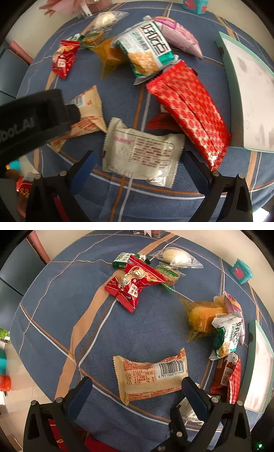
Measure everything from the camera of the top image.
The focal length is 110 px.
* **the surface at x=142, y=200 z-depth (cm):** 8.3
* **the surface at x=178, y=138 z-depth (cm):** 8.7
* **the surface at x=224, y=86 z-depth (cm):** 9.6
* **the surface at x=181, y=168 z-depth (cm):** 8.7
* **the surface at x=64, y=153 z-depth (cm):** 10.4
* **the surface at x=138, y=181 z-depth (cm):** 8.8
